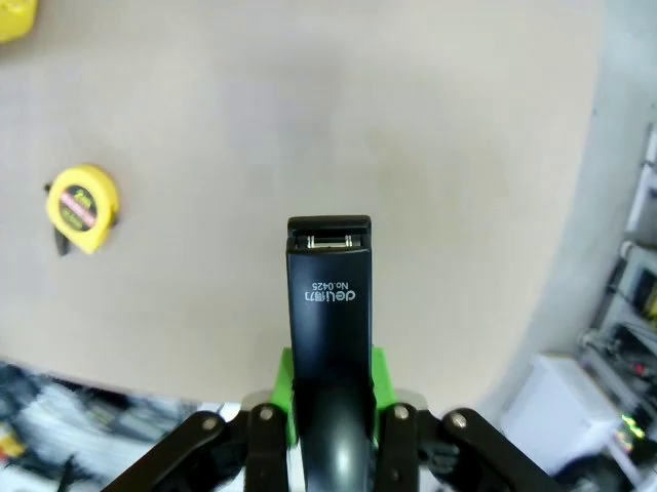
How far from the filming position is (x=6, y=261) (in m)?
0.268

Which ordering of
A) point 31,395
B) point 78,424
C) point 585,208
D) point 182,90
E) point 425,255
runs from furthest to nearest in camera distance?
1. point 585,208
2. point 78,424
3. point 31,395
4. point 425,255
5. point 182,90

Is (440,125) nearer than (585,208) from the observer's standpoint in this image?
Yes

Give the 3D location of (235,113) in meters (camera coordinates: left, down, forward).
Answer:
(0.064, -0.098, 0.238)

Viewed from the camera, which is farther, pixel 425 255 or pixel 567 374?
pixel 567 374

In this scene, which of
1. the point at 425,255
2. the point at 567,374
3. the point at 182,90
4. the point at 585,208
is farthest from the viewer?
the point at 567,374

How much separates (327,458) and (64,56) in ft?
1.022

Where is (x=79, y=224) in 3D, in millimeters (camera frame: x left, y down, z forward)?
(192, -23, 241)

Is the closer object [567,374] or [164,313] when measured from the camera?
[164,313]

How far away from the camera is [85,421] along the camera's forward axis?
1.815 ft

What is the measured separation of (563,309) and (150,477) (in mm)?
1836

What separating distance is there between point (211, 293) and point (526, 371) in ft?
5.916

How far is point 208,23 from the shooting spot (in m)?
0.208

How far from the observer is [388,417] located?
9.7 cm

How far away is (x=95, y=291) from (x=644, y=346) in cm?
216.0

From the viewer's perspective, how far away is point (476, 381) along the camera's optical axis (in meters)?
0.366

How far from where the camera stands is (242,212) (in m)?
0.270

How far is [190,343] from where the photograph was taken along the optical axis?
31.8cm

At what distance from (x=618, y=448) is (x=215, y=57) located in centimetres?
203.0

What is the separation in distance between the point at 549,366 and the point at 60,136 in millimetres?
1873

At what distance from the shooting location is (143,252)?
0.908ft

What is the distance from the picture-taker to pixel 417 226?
0.935 ft

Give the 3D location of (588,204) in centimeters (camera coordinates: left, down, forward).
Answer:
(-108.8, -21.1, 128.3)
